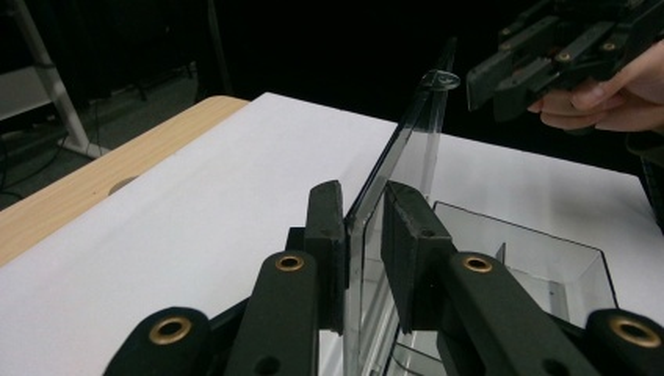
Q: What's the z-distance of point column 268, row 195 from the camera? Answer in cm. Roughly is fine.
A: 34 cm
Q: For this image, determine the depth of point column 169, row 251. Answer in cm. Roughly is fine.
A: 28 cm
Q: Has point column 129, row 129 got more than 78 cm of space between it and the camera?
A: yes
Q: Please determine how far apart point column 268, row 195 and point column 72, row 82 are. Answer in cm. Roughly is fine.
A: 185 cm
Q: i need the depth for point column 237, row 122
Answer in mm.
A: 448 mm
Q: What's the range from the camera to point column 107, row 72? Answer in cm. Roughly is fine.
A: 177 cm
